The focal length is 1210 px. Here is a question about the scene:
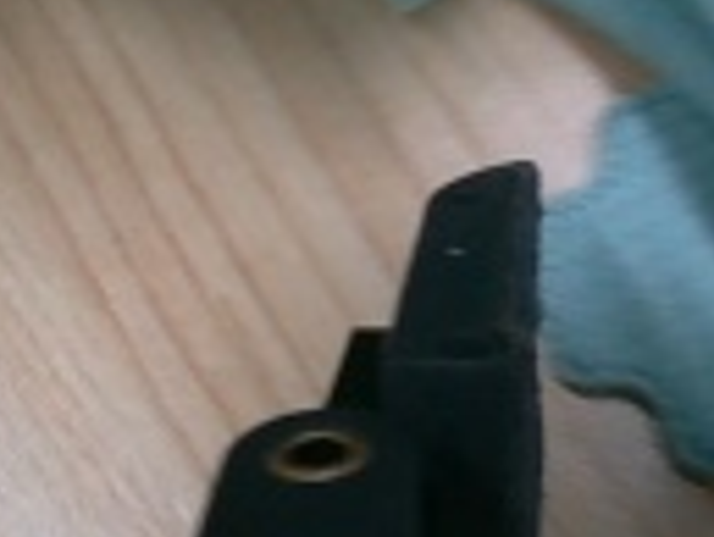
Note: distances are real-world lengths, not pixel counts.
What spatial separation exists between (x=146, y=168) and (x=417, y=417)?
0.214ft

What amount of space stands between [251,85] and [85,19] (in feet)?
0.068

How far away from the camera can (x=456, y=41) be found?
5.16 inches

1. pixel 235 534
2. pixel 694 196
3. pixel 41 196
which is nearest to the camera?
pixel 235 534

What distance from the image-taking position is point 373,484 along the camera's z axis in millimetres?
68

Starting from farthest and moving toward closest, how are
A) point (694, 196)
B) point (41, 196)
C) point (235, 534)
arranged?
1. point (41, 196)
2. point (694, 196)
3. point (235, 534)

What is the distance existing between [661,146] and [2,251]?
0.068m

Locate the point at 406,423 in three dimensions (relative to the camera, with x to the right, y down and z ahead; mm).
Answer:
(3, 9, 73)

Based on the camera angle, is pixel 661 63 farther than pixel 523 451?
Yes

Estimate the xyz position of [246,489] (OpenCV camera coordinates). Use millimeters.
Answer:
(-6, 12, 69)

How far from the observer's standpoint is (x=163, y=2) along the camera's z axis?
137 mm

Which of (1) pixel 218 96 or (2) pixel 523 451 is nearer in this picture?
(2) pixel 523 451

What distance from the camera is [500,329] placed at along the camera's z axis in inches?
2.94

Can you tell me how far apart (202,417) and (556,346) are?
0.034 metres

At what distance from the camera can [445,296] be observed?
0.079m

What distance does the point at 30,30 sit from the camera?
138 mm

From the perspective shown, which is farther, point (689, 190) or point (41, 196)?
point (41, 196)

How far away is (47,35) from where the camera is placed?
138 millimetres

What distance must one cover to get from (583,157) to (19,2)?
2.55 inches

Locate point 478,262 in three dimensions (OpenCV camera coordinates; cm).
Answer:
(0.9, 0.0, 8.3)

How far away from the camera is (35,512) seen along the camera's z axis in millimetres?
118

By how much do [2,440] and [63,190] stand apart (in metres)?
0.026

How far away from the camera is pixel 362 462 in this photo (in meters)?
0.071
